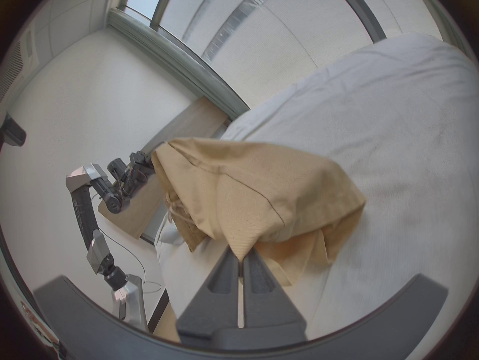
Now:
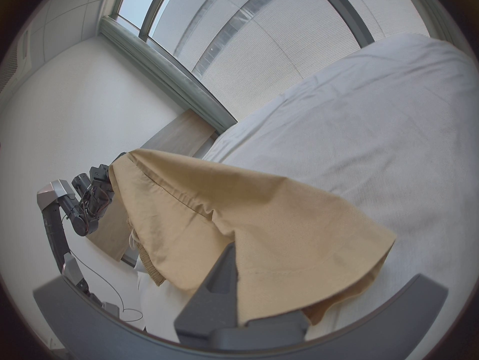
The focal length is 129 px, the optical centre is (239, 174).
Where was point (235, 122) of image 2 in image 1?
[248, 108]
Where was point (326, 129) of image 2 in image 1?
[331, 121]
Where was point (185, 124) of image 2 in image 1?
[199, 111]
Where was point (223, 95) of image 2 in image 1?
[236, 82]
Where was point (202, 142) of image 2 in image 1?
[215, 128]
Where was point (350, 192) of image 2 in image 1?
[344, 168]
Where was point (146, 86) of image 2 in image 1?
[159, 75]
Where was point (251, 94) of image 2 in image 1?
[263, 81]
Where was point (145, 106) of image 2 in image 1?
[159, 94]
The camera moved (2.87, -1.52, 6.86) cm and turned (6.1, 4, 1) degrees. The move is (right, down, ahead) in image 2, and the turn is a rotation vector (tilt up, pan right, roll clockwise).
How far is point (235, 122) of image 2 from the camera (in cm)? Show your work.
Same point in image 1: (248, 108)
Lens distortion: small
Corrected for the turn = (248, 108) rotated by (-6.1, -4, -1) degrees = (238, 125)
Parallax in x = 238 - 235 = 3 px, too small to triangulate
Estimated depth ≈ 129.3 cm
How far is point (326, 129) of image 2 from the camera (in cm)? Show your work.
Same point in image 1: (331, 121)
Lens distortion: too large to triangulate
Estimated depth ≈ 23.9 cm
